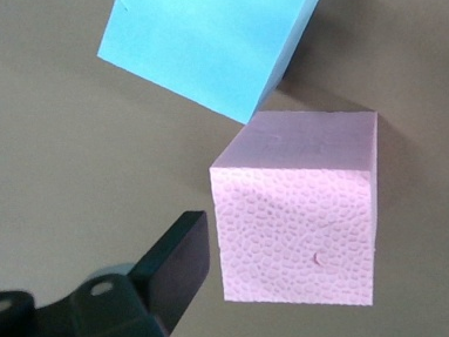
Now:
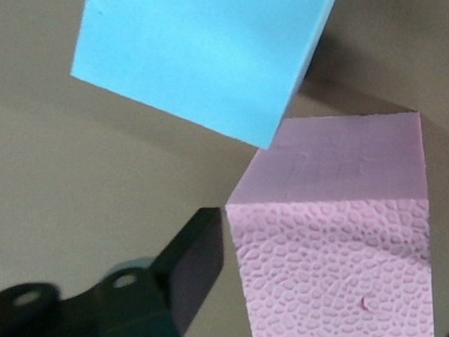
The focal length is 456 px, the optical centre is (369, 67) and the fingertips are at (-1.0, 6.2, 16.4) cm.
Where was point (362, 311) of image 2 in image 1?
[314, 265]
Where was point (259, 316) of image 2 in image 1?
[230, 265]
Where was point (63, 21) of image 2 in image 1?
[85, 17]
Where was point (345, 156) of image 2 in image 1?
[310, 140]
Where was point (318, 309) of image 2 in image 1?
[278, 261]
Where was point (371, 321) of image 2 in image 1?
[321, 274]
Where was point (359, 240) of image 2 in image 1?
[315, 203]
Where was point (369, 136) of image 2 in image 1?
[332, 127]
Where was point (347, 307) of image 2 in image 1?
[302, 260]
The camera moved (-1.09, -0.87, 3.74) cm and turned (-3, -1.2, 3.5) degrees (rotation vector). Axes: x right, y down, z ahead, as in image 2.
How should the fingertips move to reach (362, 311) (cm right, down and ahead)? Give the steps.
In image 1: (314, 265)
Lens distortion: small
Without the rotation = (314, 265) rotated by (3, 1.2, -3.5) degrees = (336, 239)
Disparity in y = 239 − 311 = -72 px
Pixels from centre = 239 − 67 = 172 px
Depth = (focal length × move down − pixels from centre × move ahead) / disparity = (456 × (-0.87) − 172 × 3.74) / (-72) = (-396.72 − 643.28) / (-72) = -1040 / (-72) = 14.4 cm
Right of the camera = (x − centre x) × depth / focal length = (362 − 369) × 14.4 / 456 = -0.2 cm
Down from the camera = (y − centre y) × depth / focal length = (311 − 67) × 14.4 / 456 = 7.7 cm
Offset = (right, down, depth) − fingertips = (-0.2, 7.7, 14.4) − (-1.0, 6.2, 16.4) = (0.8, 1.5, -2.0) cm
Is that point where the fingertips would close? maybe
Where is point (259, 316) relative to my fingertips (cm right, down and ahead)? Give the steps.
In image 1: (230, 265)
Lens distortion: small
Without the rotation = (230, 265) rotated by (3, 1.2, -3.5) degrees = (254, 244)
Disparity in y = 244 − 316 = -72 px
Pixels from centre = 244 − 67 = 177 px
Depth = (focal length × move down − pixels from centre × move ahead) / disparity = (456 × (-0.87) − 177 × 3.74) / (-72) = (-396.72 − 661.98) / (-72) = -1058.7 / (-72) = 14.7 cm
Right of the camera = (x − centre x) × depth / focal length = (259 − 369) × 14.7 / 456 = -3.5 cm
Down from the camera = (y − centre y) × depth / focal length = (316 − 67) × 14.7 / 456 = 8.0 cm
Offset = (right, down, depth) − fingertips = (-3.5, 8.0, 14.7) − (-1.0, 6.2, 16.4) = (-2.5, 1.8, -1.7) cm
Is that point where the fingertips would close? maybe
